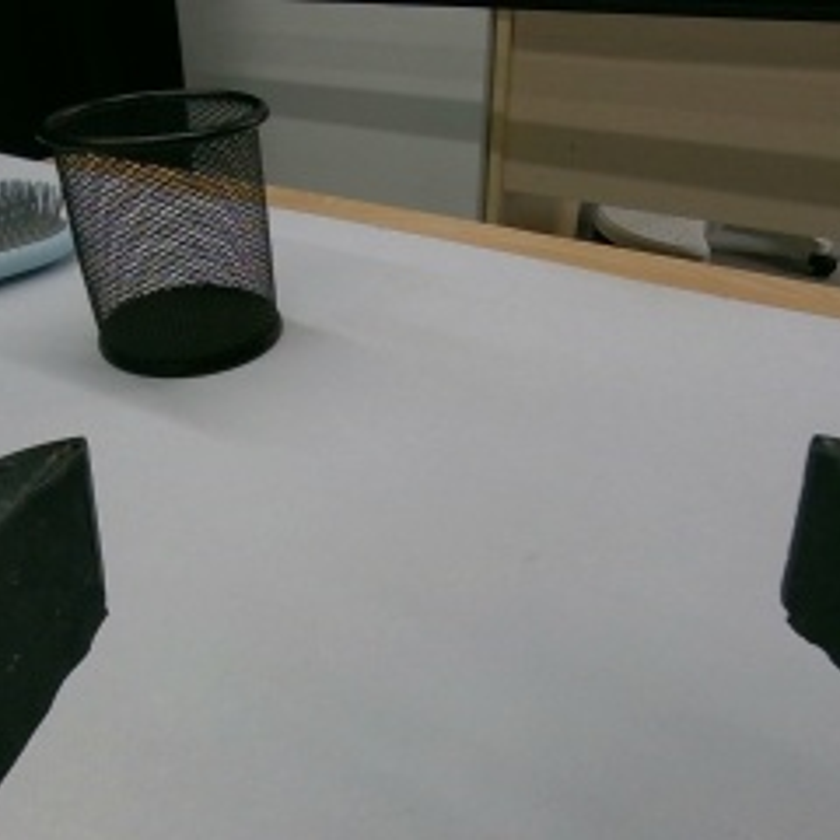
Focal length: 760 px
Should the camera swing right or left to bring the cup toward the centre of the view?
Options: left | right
left
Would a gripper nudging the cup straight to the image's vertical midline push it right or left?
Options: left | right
right
